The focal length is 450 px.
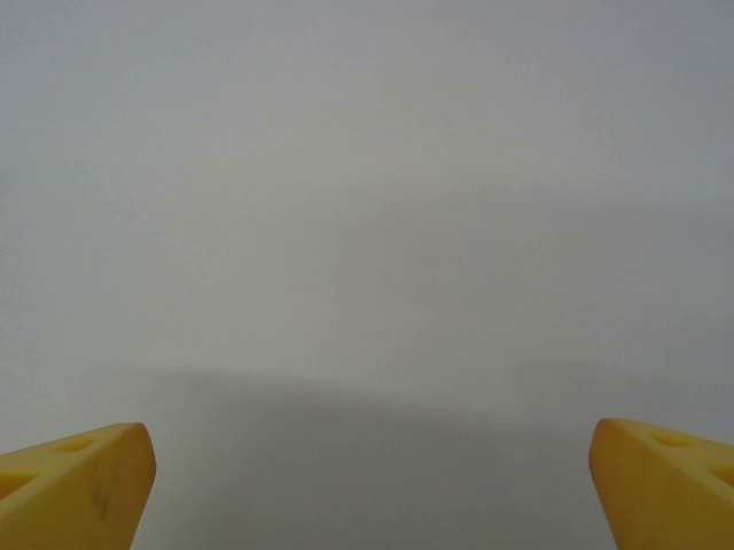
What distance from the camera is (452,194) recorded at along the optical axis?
0.18 m

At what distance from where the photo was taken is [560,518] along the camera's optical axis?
0.12m

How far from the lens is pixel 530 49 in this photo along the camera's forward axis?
9.44 inches

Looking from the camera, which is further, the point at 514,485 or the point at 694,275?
the point at 694,275

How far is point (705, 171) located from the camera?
0.611 feet

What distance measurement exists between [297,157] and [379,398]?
4.32 inches

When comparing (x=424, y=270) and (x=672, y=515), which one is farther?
(x=424, y=270)

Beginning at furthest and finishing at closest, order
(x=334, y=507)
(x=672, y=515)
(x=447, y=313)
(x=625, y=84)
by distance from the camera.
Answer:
(x=625, y=84), (x=447, y=313), (x=334, y=507), (x=672, y=515)

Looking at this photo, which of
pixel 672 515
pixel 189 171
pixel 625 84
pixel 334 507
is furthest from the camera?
pixel 625 84

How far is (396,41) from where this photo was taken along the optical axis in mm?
243

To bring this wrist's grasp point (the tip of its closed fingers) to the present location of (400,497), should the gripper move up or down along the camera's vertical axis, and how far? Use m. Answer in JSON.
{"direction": "down", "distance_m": 0.023}

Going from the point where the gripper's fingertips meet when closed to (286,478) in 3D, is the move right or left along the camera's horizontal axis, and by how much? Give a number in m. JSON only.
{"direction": "left", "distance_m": 0.023}

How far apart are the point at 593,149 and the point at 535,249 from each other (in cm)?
6.6

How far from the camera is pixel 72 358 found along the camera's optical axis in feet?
0.46

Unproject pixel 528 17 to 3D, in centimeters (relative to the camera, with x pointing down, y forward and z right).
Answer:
(-15.0, 25.9, 9.3)

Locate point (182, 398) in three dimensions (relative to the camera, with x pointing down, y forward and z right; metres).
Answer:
(0.037, 0.133, -0.056)

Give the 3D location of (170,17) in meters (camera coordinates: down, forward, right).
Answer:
(-0.150, 0.258, -0.116)

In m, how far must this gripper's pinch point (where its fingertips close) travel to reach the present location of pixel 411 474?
0.04

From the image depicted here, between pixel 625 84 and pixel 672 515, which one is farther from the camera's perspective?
pixel 625 84

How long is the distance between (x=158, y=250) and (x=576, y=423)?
15.1 cm

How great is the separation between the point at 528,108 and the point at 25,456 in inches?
8.62

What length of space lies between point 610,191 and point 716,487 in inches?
5.52

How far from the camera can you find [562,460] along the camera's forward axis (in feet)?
0.40

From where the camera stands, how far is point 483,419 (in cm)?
12.9

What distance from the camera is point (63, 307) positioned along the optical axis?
5.91 inches

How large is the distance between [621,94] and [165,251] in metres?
0.22

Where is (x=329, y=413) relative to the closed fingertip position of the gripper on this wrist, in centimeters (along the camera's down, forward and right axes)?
(0.5, 3.7, -1.3)
